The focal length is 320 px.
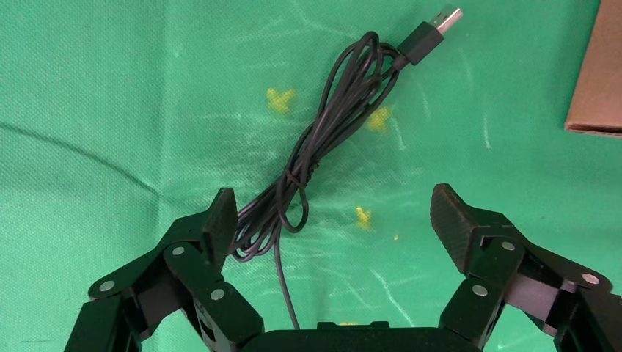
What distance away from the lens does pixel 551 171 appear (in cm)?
21.5

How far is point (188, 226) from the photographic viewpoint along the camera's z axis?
0.115 meters

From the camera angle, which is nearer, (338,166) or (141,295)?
(141,295)

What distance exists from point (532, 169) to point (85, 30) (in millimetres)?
273

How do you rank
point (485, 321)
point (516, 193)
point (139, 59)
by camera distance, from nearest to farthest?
point (485, 321)
point (139, 59)
point (516, 193)

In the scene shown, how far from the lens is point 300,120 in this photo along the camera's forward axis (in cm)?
18.4

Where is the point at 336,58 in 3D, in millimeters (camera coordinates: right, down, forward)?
(13, -68, 179)

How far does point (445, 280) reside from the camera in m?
0.228

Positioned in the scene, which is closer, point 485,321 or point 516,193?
point 485,321

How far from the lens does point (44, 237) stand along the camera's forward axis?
0.177 metres

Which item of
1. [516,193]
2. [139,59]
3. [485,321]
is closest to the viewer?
[485,321]

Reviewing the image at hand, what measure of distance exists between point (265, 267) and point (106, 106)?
128 mm

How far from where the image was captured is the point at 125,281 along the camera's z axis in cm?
9.1

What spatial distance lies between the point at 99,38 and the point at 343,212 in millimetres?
162

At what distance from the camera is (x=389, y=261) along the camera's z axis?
21.7cm

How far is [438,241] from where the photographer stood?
0.218 m

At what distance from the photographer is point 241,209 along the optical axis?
0.616 ft

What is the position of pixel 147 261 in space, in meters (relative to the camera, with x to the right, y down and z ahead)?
(-0.052, 0.026, 0.099)

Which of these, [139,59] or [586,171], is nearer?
[139,59]

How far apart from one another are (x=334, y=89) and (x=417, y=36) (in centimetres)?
5.2

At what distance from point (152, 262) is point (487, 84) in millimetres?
201

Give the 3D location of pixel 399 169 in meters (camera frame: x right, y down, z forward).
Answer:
(0.054, -0.007, 0.200)

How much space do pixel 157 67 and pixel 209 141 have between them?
0.046 m
